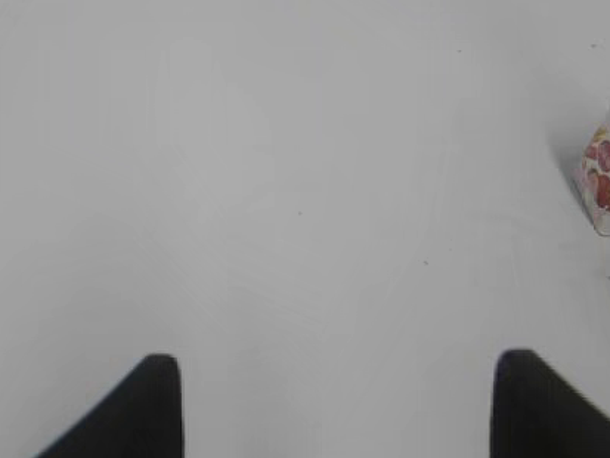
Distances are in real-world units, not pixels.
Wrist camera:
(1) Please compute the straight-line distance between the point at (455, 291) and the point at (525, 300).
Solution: 3.7 centimeters
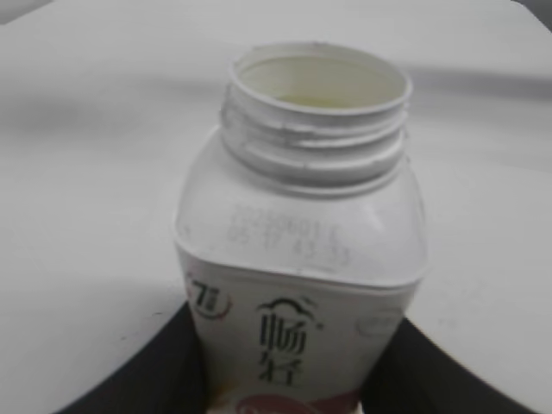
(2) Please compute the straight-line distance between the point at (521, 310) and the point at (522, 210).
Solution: 7.0 centimeters
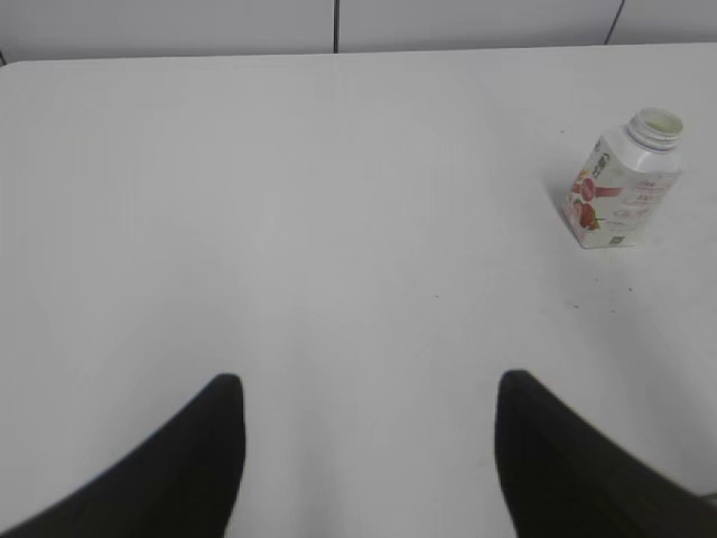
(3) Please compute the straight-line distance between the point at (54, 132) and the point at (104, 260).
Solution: 20.6 centimeters
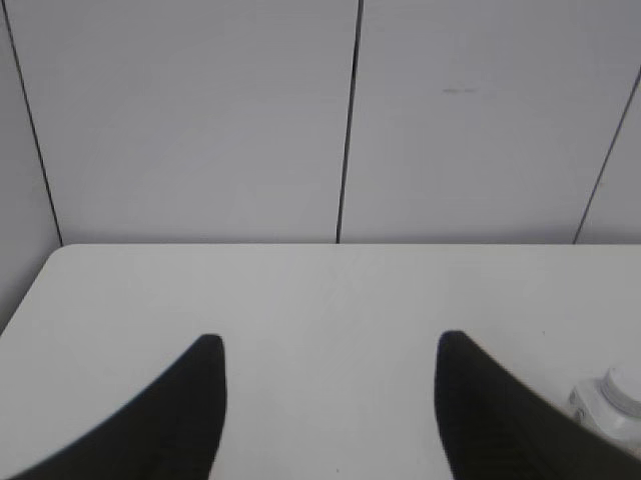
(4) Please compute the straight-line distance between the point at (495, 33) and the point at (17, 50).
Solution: 56.1 centimeters
